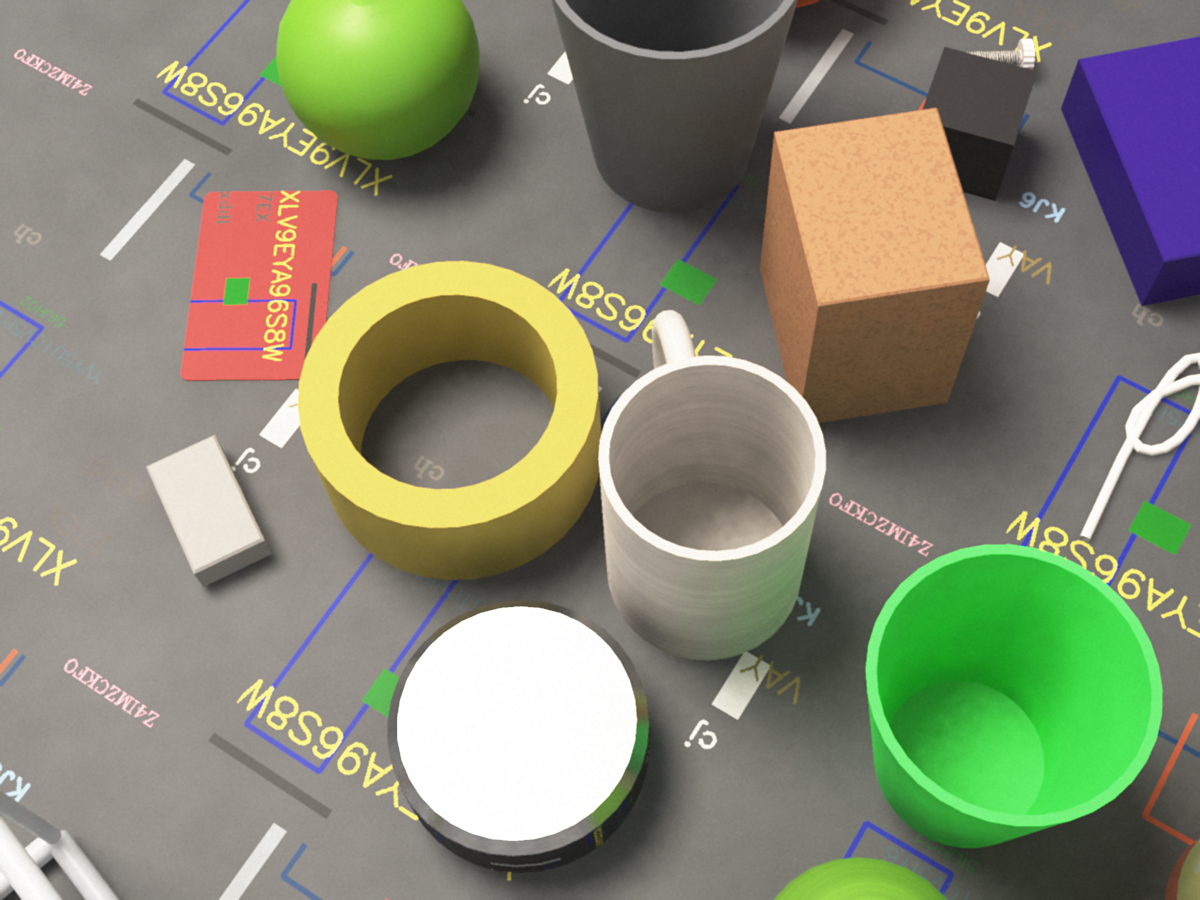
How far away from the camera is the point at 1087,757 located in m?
0.51

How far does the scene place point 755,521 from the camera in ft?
1.93

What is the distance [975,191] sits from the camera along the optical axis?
2.123 feet

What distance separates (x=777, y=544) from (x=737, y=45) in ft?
0.57

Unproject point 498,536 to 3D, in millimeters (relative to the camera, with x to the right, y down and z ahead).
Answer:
(-35, 29, 557)

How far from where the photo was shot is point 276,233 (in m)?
0.65

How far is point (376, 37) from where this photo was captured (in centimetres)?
60.5

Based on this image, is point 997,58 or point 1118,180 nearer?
point 1118,180

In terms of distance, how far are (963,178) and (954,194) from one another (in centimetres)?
10.4

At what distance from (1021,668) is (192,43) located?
0.43 meters

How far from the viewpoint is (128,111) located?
0.68 m

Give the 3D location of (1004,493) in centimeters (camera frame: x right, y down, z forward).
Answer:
(14.7, 1.6, 59.3)

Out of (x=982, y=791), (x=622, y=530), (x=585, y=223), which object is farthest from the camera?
(x=585, y=223)

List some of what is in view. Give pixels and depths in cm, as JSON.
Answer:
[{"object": "can", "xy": [520, 735], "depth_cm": 52.4}]

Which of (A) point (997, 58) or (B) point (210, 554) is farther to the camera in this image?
(A) point (997, 58)

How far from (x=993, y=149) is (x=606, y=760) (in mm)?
278

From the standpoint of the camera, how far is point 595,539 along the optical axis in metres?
0.59

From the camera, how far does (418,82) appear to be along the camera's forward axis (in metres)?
0.61
